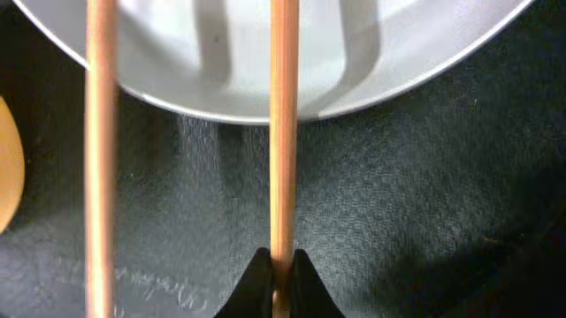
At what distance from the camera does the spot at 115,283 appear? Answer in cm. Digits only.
13.0

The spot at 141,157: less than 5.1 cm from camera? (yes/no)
No

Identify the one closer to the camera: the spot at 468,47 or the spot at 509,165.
spot at 468,47

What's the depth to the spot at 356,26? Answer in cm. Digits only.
9.7

